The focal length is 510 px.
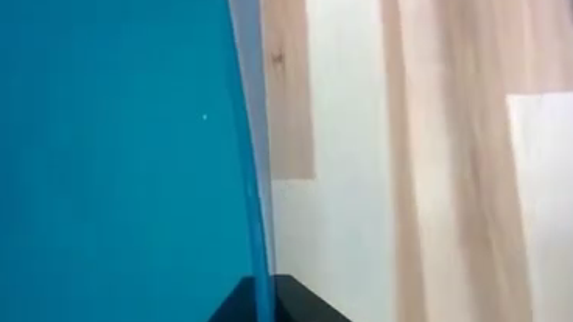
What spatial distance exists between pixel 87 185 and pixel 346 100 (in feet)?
0.424

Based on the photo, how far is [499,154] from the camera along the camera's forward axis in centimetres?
23.8

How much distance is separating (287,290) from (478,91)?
0.185m

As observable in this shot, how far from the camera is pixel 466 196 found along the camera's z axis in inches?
9.14

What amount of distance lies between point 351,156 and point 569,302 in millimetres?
109

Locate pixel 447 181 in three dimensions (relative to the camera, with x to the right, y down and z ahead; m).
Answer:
(0.071, 0.010, 0.234)

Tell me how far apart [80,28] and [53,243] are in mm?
76

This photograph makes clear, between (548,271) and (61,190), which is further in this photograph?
(548,271)

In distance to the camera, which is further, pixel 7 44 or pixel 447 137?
pixel 447 137

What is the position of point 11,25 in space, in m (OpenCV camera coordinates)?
(-0.103, -0.051, 0.182)

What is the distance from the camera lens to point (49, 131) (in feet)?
0.560

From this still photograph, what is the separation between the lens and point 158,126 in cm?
16.0

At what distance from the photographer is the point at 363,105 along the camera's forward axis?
0.244 m

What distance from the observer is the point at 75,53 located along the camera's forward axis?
0.173 m

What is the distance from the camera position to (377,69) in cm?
25.0

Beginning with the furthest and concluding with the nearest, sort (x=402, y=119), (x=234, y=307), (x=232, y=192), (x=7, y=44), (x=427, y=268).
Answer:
(x=402, y=119) > (x=427, y=268) > (x=7, y=44) > (x=232, y=192) > (x=234, y=307)

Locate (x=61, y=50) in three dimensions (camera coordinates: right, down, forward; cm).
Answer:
(-8.0, -3.9, 17.5)

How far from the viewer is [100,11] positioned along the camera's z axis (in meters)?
0.173

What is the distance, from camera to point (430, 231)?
22.7 cm

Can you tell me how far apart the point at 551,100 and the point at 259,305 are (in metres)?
0.209

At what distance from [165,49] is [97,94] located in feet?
0.095

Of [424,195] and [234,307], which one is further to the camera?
[424,195]

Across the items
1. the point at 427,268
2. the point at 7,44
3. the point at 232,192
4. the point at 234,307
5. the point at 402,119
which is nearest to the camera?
the point at 234,307
